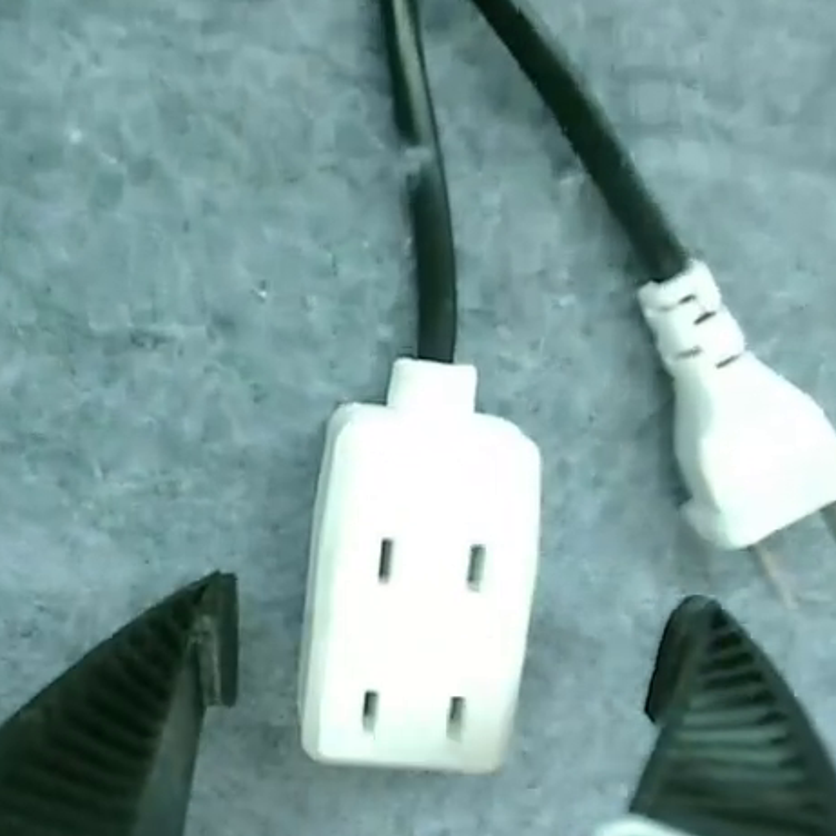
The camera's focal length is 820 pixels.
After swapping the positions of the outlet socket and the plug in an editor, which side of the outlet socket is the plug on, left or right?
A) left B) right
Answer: A
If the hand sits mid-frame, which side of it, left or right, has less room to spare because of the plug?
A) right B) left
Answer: A
